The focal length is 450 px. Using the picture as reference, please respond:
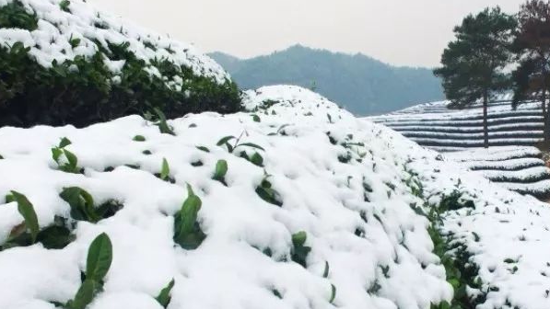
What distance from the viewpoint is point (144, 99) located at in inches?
222

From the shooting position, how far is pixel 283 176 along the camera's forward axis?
3.03m

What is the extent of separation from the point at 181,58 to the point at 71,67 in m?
3.32

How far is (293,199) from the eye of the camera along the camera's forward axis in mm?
2814

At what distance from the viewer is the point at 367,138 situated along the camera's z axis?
663 cm

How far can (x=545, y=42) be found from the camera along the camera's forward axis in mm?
28085

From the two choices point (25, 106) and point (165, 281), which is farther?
point (25, 106)

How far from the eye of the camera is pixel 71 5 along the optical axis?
243 inches

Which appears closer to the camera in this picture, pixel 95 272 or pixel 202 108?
pixel 95 272

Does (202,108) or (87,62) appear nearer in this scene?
(87,62)

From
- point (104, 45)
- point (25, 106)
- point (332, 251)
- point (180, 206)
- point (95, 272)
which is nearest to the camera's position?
point (95, 272)

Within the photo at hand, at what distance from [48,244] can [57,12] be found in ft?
14.7

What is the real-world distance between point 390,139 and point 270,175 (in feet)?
30.7

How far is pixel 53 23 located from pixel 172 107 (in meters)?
1.50

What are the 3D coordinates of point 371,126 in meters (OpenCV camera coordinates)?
(2.44, -0.70, 11.09)

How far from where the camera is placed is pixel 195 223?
2.14 metres

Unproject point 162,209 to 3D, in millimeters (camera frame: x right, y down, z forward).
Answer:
(-492, 254, 2118)

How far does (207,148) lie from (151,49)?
4.63 metres

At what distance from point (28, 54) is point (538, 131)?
38.9m

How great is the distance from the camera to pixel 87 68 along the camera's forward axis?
4.72m

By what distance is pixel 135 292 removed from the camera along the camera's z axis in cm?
160

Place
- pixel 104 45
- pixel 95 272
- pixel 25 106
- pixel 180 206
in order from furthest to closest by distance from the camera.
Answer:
pixel 104 45, pixel 25 106, pixel 180 206, pixel 95 272

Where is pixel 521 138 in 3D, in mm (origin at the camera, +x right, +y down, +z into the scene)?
(20035, -1397, 33961)
